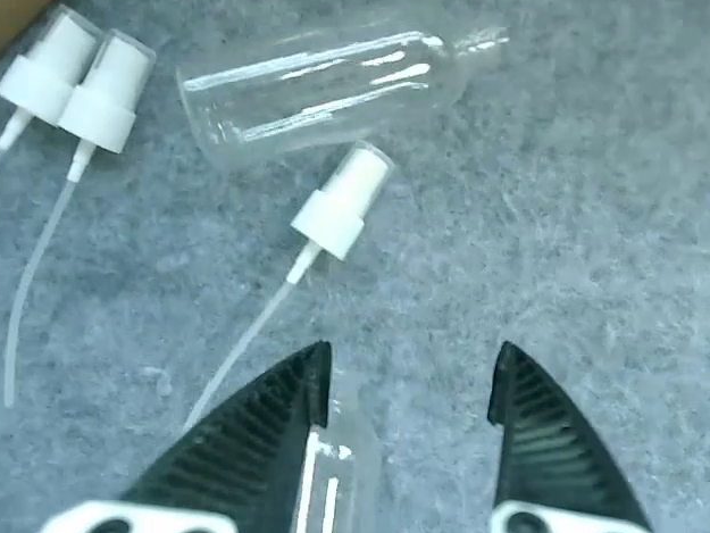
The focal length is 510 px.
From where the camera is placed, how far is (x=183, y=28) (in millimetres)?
216

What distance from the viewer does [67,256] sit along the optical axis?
8.55 inches

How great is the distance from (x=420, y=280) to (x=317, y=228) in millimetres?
47

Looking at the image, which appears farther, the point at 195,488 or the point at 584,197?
the point at 584,197

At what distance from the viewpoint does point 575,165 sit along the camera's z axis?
0.663 feet

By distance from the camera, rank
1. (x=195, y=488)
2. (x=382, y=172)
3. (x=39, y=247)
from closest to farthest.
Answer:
(x=195, y=488), (x=382, y=172), (x=39, y=247)

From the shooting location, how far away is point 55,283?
21.7 centimetres

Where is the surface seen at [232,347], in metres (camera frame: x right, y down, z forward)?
(-0.050, 0.033, 0.211)

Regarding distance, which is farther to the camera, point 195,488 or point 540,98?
point 540,98

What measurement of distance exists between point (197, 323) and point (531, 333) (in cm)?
13.5

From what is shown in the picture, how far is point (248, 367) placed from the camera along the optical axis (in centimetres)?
21.1

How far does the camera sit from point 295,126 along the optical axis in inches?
8.31

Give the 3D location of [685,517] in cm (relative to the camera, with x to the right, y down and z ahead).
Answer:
(12.9, 9.8, 19.6)

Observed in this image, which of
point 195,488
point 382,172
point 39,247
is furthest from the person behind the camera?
point 39,247

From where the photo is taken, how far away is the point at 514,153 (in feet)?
0.669

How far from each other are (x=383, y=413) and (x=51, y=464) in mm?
139

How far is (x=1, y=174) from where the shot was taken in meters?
0.220

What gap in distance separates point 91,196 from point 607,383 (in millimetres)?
222

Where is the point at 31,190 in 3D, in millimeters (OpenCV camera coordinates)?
(-136, -32, 219)

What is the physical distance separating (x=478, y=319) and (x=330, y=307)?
0.060m

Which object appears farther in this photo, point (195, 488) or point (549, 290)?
point (549, 290)

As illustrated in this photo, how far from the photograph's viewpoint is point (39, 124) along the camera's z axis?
22.0cm

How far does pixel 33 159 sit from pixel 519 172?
202mm
